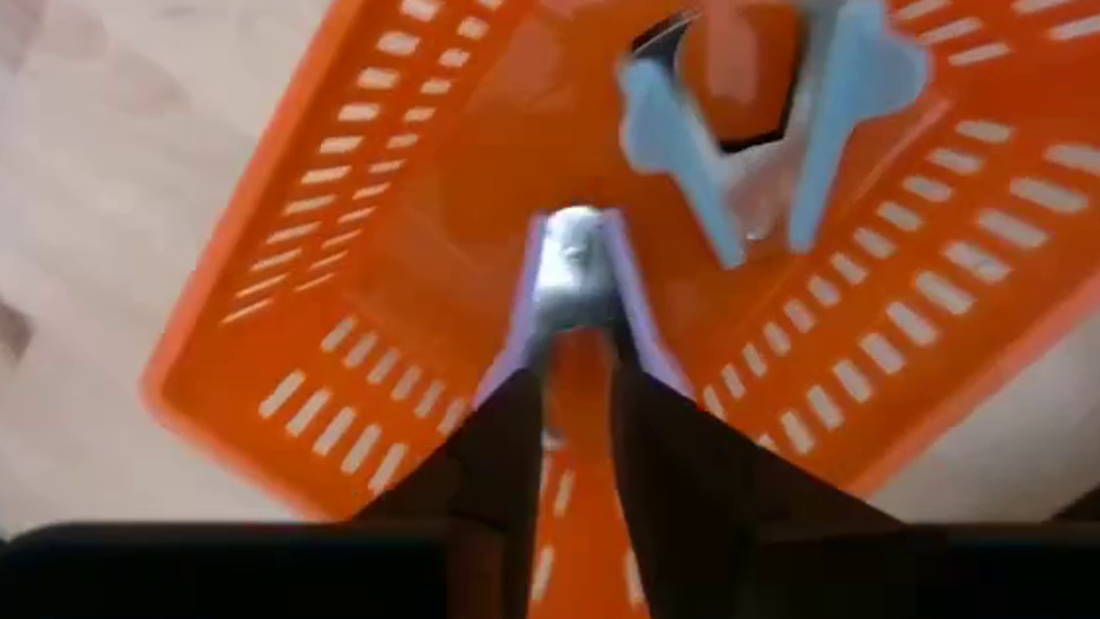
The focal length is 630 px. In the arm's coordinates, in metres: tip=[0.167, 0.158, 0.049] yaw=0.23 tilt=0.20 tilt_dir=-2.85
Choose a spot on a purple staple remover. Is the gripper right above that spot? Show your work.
Purple staple remover: at (572, 279)
Spot straight below the gripper: (597, 274)
Error right in the image ≈ -0.003 m
Error up in the image ≈ 0.014 m
Image right, in the arm's axes = (cos(yaw), sin(yaw)) = (cos(0.23), sin(0.23)) = (0.974, 0.228)
Image up, in the arm's axes = (-sin(yaw), cos(yaw)) = (-0.228, 0.974)
Move = error right × image right + error up × image up = -0.003 × (0.974, 0.228) + 0.014 × (-0.228, 0.974) = (-0.006, 0.013) m
New position = tip + move = (0.167, 0.158) + (-0.006, 0.013) = (0.161, 0.171) m
Length of the move = √((-0.006)² + 0.013²) = 0.014 m
Lined up (within 0.02 m)? 0.014 < 0.02, so yes
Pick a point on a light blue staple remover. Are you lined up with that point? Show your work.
Light blue staple remover: at (830, 124)
Spot straight below the gripper: (597, 274)
Error right in the image ≈ 0.044 m
Error up in the image ≈ 0.040 m
Image right, in the arm's axes = (cos(yaw), sin(yaw)) = (cos(0.23), sin(0.23)) = (0.974, 0.228)
Image up, in the arm's axes = (-sin(yaw), cos(yaw)) = (-0.228, 0.974)
Move = error right × image right + error up × image up = 0.044 × (0.974, 0.228) + 0.040 × (-0.228, 0.974) = (0.034, 0.049) m
New position = tip + move = (0.167, 0.158) + (0.034, 0.049) = (0.201, 0.207) m
Length of the move = √(0.034² + 0.049²) = 0.060 m
Lined up (within 0.02 m)? 0.060 ≥ 0.02, so no
